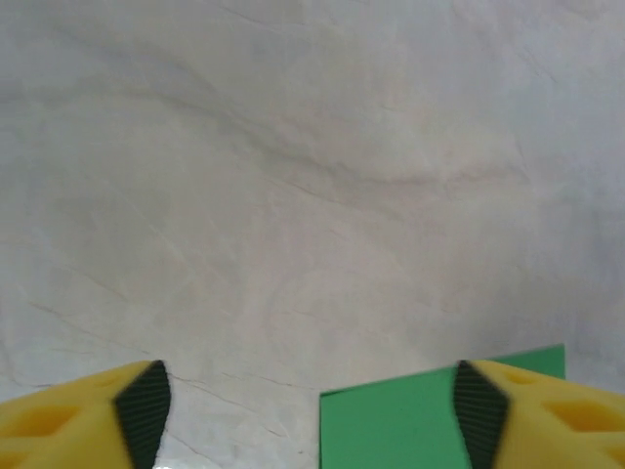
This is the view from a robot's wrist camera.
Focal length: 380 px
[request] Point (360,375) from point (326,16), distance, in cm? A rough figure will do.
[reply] 18 centimeters
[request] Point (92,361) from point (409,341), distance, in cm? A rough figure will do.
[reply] 16 centimeters
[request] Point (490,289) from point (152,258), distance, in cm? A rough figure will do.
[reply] 20 centimeters
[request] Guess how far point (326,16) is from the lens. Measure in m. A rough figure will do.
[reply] 0.18 meters
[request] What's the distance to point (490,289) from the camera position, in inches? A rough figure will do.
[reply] 9 inches
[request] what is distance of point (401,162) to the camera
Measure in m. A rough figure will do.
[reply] 0.20 meters
